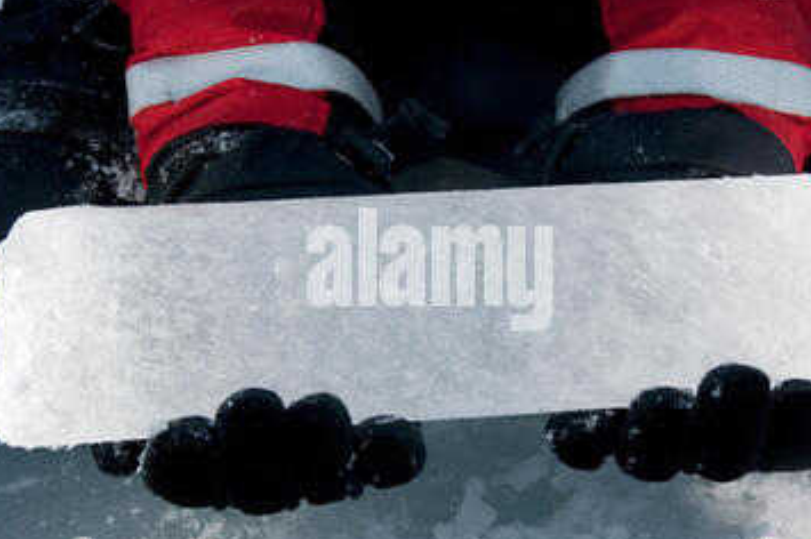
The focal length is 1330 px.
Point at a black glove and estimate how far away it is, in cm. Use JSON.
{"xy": [270, 455], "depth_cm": 49.8}
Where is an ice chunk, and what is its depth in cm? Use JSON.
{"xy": [478, 330], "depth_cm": 50.6}
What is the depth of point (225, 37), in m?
0.58
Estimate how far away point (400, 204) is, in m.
0.52
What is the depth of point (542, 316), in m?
0.51
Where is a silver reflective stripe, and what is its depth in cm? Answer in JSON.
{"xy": [693, 81], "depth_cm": 57.9}
